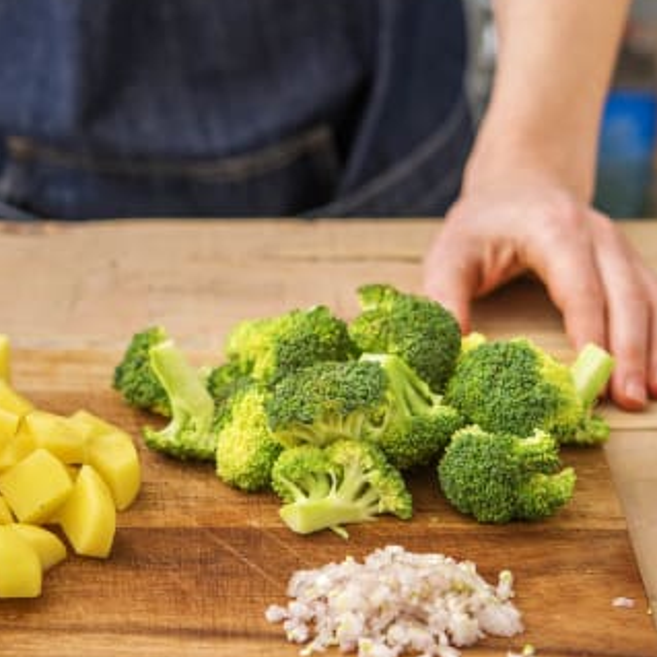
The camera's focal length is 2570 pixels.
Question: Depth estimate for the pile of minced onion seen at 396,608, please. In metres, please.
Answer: 0.988 m

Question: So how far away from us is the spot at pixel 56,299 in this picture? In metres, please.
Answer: 1.298 m

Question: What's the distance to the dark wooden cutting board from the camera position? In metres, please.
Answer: 1.003 m

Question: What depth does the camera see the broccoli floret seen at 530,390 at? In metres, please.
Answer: 1.092 m

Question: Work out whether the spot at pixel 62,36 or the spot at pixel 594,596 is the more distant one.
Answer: the spot at pixel 62,36

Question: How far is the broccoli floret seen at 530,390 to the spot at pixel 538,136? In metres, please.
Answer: 0.253 m

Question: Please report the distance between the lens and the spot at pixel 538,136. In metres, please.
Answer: 1.307 m

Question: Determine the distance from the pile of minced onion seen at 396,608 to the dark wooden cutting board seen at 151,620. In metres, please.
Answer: 0.096 m

